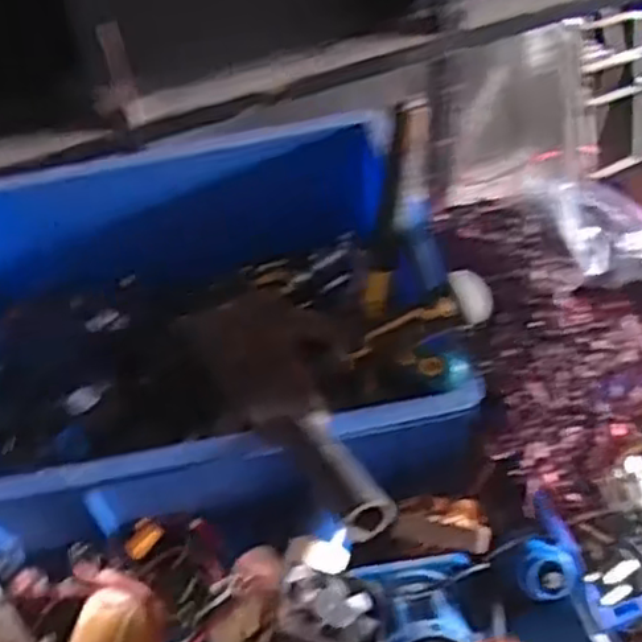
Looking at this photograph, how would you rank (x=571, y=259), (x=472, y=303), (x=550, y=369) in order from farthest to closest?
(x=571, y=259)
(x=550, y=369)
(x=472, y=303)

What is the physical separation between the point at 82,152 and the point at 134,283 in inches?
5.97

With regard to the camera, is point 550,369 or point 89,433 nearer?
point 550,369

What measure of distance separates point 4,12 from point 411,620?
67.6 centimetres

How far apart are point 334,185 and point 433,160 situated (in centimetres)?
22.1

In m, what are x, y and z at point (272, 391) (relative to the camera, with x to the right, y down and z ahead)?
(-0.042, 0.062, 0.746)

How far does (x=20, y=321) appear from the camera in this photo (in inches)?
36.39

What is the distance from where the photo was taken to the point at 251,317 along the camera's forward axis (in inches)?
33.41

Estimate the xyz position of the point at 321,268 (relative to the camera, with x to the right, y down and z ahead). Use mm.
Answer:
(1, -56, 942)

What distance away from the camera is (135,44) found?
2.959 feet

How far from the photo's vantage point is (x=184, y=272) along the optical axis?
0.990 meters

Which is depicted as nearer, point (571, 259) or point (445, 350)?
point (445, 350)

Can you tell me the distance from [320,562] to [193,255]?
41.5 centimetres

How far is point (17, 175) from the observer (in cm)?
91.0

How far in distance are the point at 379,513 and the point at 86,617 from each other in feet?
0.909

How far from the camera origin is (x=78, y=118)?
90.2cm

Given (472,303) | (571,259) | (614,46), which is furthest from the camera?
(614,46)

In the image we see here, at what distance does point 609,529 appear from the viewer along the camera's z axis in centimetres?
74.9

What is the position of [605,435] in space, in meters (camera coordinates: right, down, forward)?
(0.252, 0.102, 0.763)

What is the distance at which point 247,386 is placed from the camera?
75.5 centimetres

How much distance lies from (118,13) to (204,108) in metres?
0.130

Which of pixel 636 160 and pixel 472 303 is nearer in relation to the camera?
pixel 472 303

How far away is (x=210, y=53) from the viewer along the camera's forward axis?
939 mm
